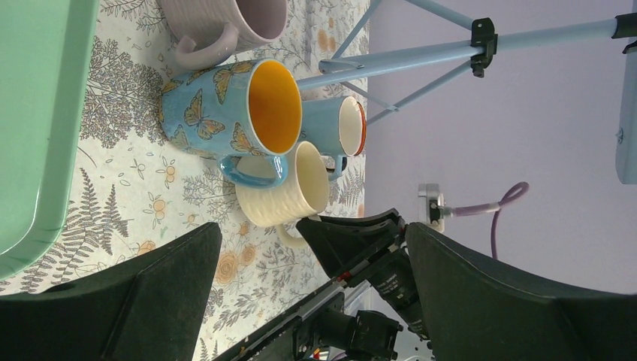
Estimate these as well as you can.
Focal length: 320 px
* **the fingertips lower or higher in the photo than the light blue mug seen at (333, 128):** lower
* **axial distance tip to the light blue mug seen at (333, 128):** 24 cm
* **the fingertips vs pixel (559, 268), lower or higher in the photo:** higher
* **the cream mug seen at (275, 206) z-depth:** 38 cm
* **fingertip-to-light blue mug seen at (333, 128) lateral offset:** right 2 cm
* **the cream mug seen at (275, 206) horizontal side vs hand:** left
